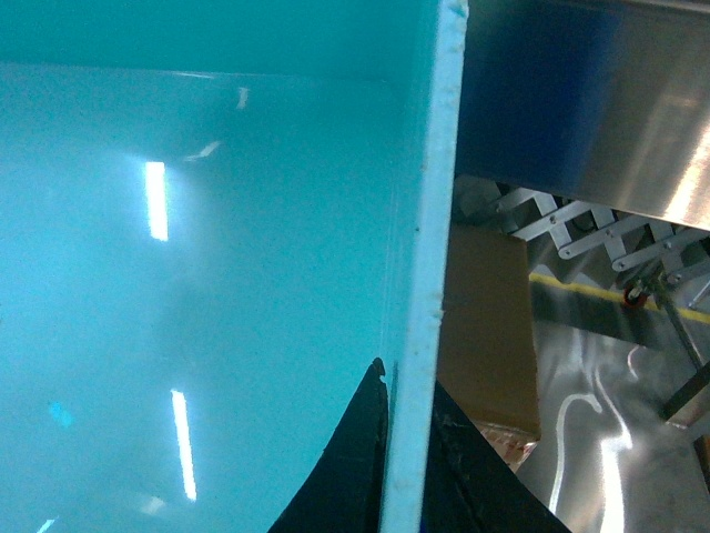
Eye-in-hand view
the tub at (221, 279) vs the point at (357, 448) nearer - The point at (357, 448).
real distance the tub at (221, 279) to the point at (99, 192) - 6.0 cm.
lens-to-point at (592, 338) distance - 98.5 cm.
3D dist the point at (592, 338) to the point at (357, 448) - 105.3 cm.
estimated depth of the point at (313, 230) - 15.8 cm.
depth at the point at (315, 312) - 15.5 cm.
